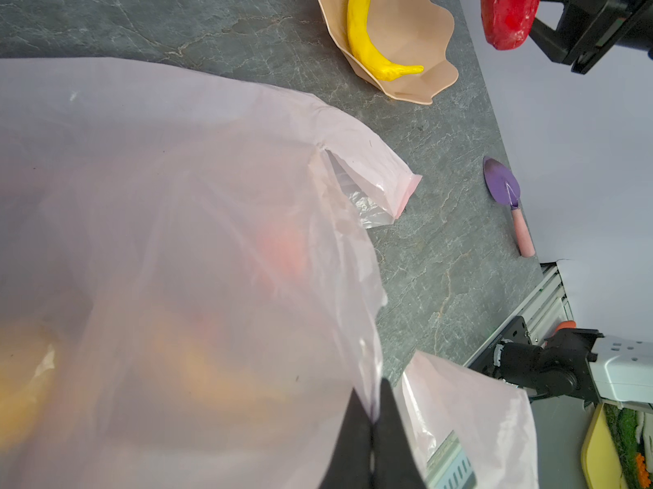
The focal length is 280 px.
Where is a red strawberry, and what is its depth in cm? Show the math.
Location: (508, 20)
Edges: (483, 25), (531, 25)
Apparent size = 531 − 483 = 48 px
Actual size ≈ 3.9 cm
Depth = focal length × actual size ÷ apparent size = 280 × 3.9 ÷ 48 = 22.8 cm
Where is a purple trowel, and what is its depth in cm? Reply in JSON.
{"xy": [500, 181], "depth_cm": 54.8}
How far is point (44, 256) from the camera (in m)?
0.193
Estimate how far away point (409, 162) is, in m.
0.430
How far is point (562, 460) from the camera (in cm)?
54.7
